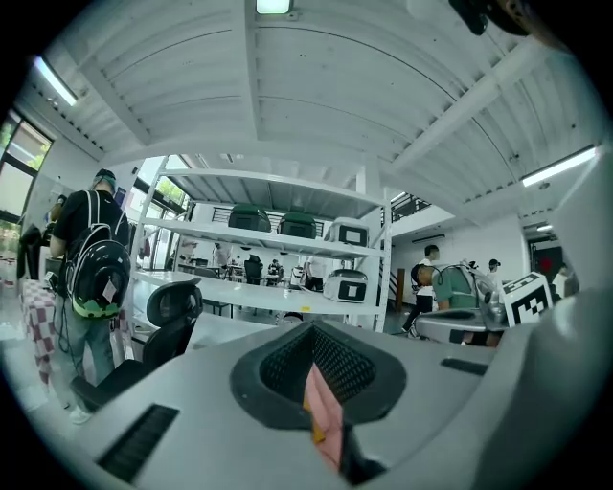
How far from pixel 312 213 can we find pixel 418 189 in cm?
177.0

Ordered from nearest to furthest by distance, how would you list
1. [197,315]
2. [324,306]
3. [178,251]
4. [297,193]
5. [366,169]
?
1. [197,315]
2. [324,306]
3. [297,193]
4. [178,251]
5. [366,169]

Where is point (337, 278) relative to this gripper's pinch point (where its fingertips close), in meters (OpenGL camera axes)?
(0.226, -0.191, -0.998)

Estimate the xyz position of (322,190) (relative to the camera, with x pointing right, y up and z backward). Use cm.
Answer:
(10.5, 40.9, -100.9)

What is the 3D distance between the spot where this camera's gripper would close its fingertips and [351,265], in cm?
154.0

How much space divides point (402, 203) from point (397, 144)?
10.420ft

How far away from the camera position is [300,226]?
3.713ft

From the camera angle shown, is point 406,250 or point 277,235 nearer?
point 277,235

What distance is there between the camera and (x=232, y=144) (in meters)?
1.496

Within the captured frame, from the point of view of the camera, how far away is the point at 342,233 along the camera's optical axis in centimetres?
105.0

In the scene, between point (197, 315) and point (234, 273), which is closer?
point (197, 315)

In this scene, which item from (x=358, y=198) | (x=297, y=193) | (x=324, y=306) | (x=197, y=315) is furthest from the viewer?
(x=297, y=193)

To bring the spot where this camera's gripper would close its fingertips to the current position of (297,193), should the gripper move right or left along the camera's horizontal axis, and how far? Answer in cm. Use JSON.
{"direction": "left", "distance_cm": 9.5}

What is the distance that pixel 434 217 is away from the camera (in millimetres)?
2816

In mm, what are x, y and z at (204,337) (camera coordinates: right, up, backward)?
(-760, -668, -829)

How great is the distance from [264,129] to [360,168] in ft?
4.450

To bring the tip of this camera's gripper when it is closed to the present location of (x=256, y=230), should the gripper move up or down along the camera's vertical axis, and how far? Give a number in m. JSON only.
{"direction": "up", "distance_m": 0.180}

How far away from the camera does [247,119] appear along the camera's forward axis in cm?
118.4

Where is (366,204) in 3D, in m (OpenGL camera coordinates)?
(0.495, 0.362, -1.149)

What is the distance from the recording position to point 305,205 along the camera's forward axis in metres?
1.365

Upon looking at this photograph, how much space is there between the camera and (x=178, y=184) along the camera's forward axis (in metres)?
1.061

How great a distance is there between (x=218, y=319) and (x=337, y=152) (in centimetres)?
238.1

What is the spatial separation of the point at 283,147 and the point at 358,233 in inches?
56.69

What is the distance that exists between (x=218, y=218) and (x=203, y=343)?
274.13 inches

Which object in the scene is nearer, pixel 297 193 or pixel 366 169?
pixel 297 193

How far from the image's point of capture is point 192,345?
0.688 metres

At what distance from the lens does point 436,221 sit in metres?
2.760
